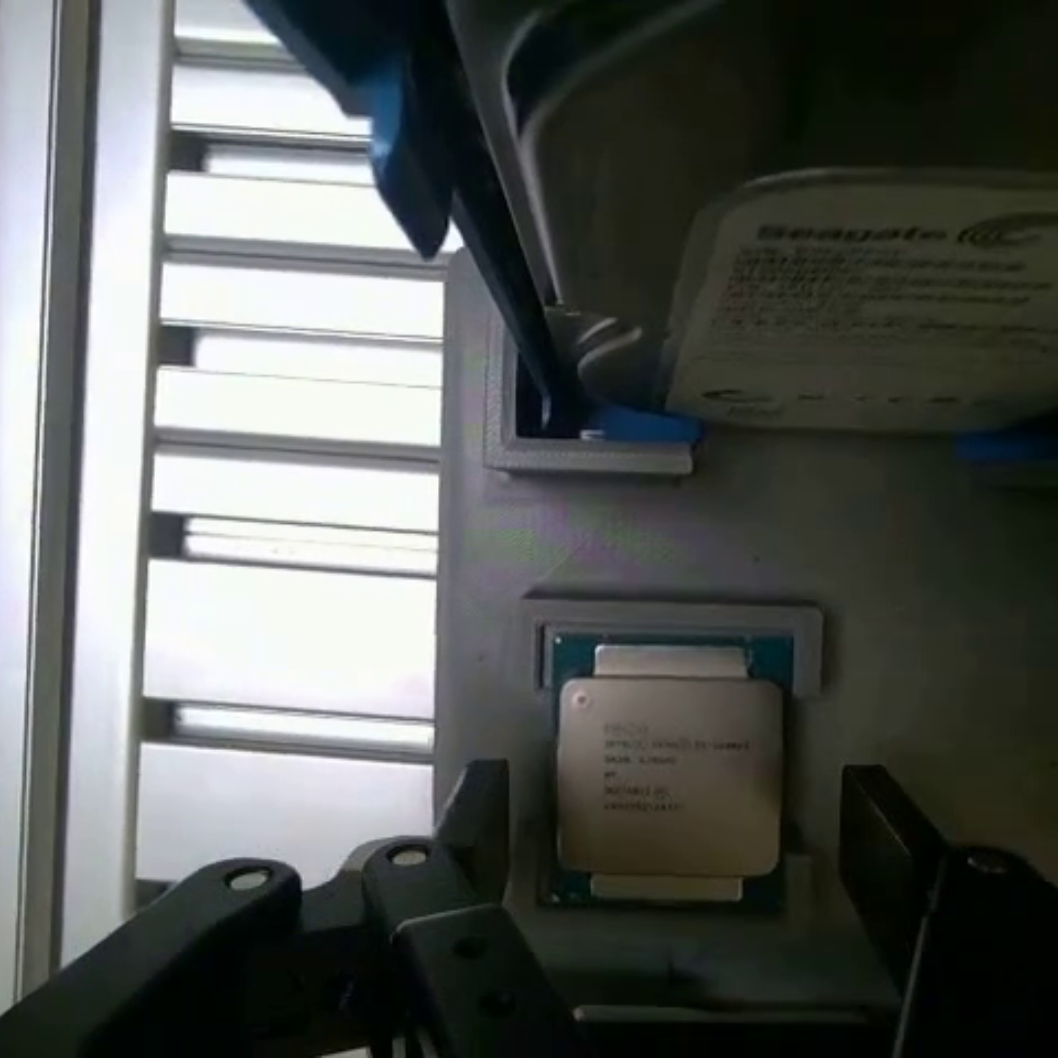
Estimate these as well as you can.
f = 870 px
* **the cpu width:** 0.042 meters.
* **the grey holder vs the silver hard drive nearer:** The silver hard drive.
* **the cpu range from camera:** 0.162 meters.
